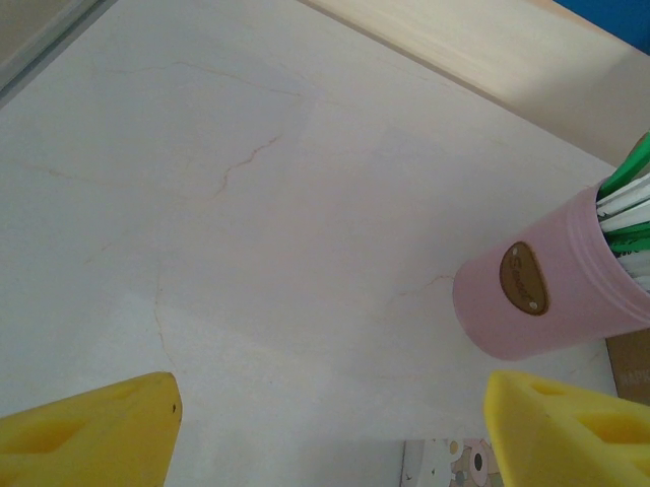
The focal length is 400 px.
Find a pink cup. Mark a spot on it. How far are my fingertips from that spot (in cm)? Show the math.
Where the fingertips would meet: at (332, 391), depth ≈ 9.4 cm
Pink cup: at (551, 289), depth ≈ 27.9 cm
Forward = object depth - fingertip depth = 27.9 - 9.4 = 18.5 cm
Right of the fingertips ≈ 15.8 cm
Down from the fingertips ≈ -0.2 cm
Straight-line distance = √(forward² + right² + down²) = √(18.5² + 15.8² + (-0.2)²) = 24.3 cm
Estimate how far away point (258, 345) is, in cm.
30.1
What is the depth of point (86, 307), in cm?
27.5
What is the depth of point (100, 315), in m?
0.275
